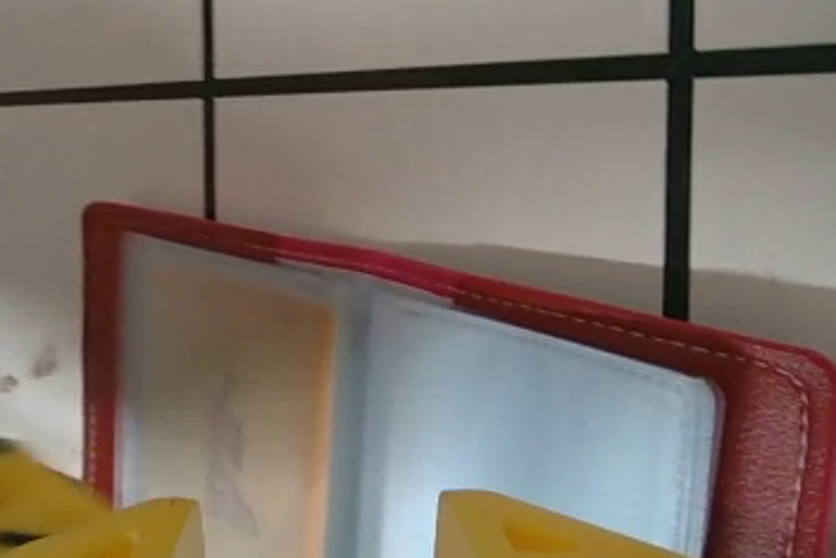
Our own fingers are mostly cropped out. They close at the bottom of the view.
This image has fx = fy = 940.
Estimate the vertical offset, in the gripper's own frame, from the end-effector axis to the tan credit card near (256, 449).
down by 2.1in
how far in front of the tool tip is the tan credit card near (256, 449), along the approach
2.9in
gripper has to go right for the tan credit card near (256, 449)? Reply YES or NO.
NO
